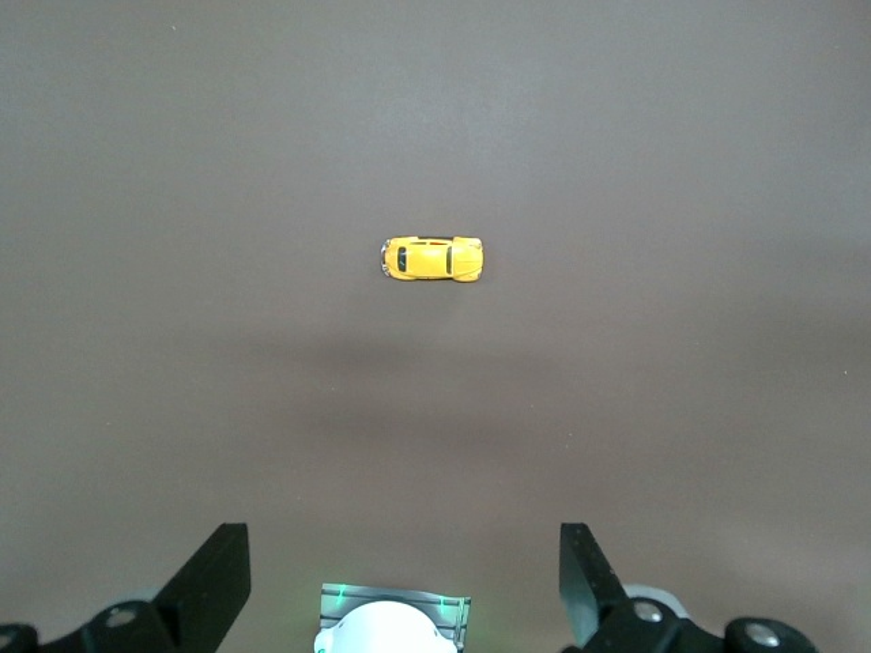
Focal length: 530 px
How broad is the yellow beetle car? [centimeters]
4.5 centimetres
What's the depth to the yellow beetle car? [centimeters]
55.5 centimetres
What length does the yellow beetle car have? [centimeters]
10.8 centimetres
